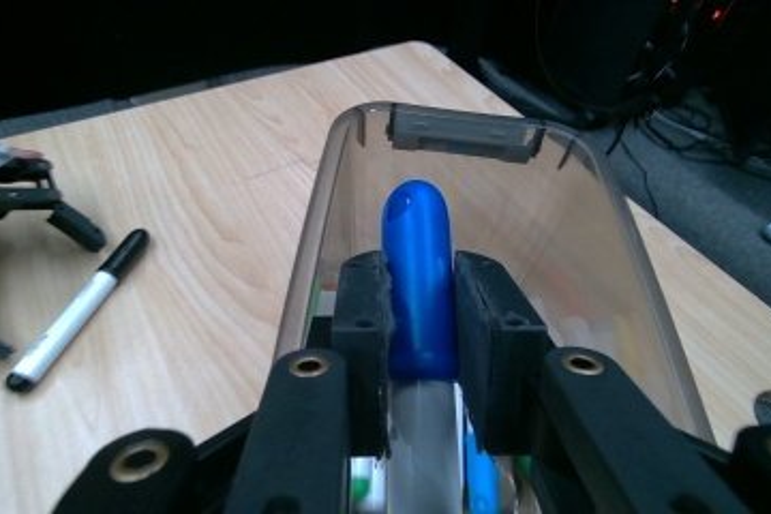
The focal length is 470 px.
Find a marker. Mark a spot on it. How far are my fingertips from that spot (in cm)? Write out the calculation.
Where the fingertips would meet: pixel (417, 284), depth ≈ 11.2 cm
Marker: pixel (54, 339), depth ≈ 29.2 cm
Forward = object depth - fingertip depth = 29.2 - 11.2 = 18.0 cm
Right of the fingertips ≈ -21.4 cm
Down from the fingertips ≈ 4.5 cm
Distance = √(forward² + right² + down²) = √(18.0² + (-21.4)² + 4.5²) = 28.3 cm
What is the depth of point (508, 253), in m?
0.35
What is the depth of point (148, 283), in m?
0.34
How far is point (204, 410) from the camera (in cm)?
28.6
